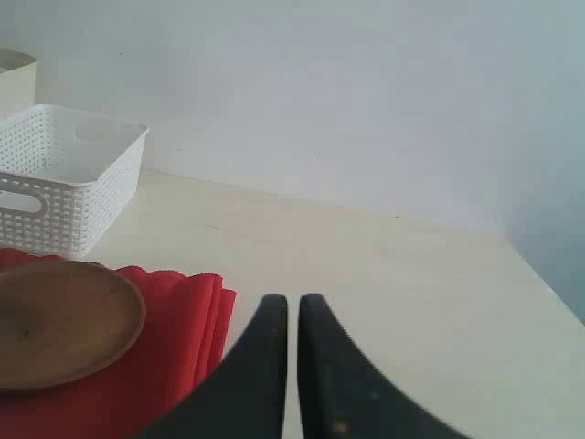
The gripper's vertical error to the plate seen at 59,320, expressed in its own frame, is 14.6 centimeters down.
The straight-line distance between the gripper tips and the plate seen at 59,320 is 31.5 centimeters.
